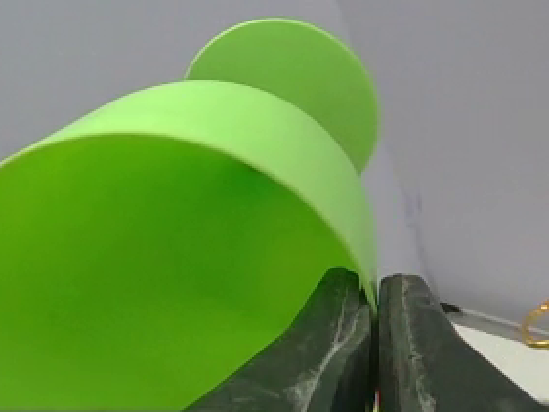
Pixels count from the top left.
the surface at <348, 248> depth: 5.3 inches.
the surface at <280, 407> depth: 3.2 inches.
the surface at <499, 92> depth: 31.4 inches.
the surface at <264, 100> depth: 6.3 inches.
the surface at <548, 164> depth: 31.2 inches.
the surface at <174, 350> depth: 7.1 inches.
